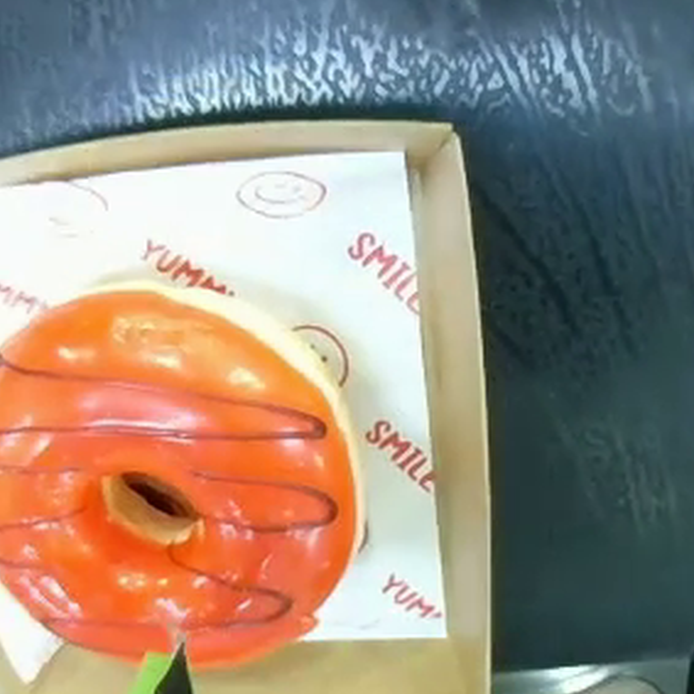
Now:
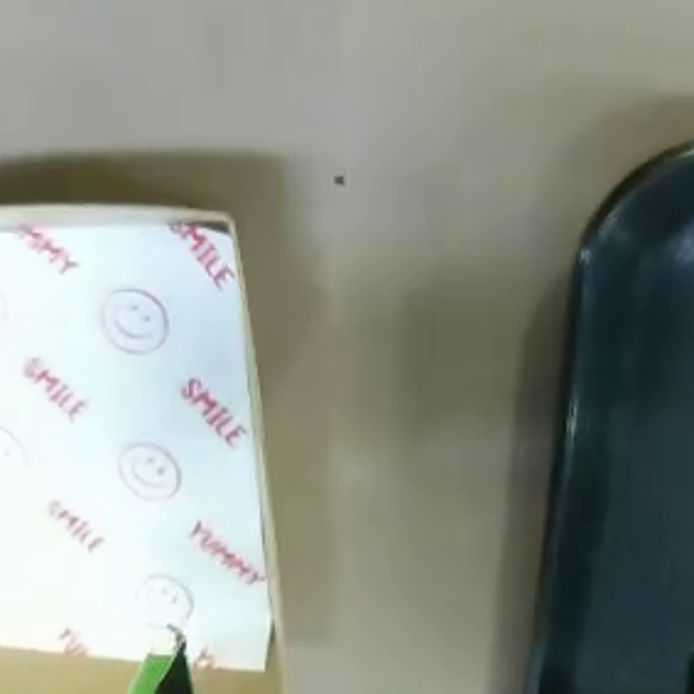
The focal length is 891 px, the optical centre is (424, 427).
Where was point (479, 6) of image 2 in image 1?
out of view
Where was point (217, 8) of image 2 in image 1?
out of view
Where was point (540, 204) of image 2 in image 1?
out of view
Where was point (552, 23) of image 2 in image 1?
out of view
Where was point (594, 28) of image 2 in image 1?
out of view
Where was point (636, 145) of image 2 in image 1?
out of view
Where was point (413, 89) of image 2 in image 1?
out of view
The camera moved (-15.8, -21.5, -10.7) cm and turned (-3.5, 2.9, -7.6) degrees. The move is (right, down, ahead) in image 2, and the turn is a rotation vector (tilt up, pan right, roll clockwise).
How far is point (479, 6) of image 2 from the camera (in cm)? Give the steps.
Match in image 1: out of view, so can't triangulate
Estimated depth ≈ 17.9 cm
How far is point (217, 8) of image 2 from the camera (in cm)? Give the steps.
Match in image 1: out of view, so can't triangulate
Estimated depth ≈ 18.2 cm
